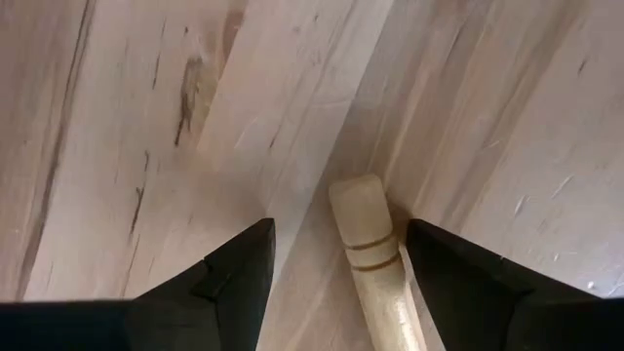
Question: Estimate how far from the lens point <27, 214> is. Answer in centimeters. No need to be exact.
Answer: I'd estimate 11 centimeters.

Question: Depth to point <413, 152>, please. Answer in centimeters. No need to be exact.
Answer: Its depth is about 10 centimeters.

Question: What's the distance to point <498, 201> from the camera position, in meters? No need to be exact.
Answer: Approximately 0.10 meters.

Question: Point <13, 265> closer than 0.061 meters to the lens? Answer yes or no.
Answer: no

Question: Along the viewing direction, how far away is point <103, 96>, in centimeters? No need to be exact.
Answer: 11 centimeters, roughly.

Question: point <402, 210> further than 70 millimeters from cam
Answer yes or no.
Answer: yes

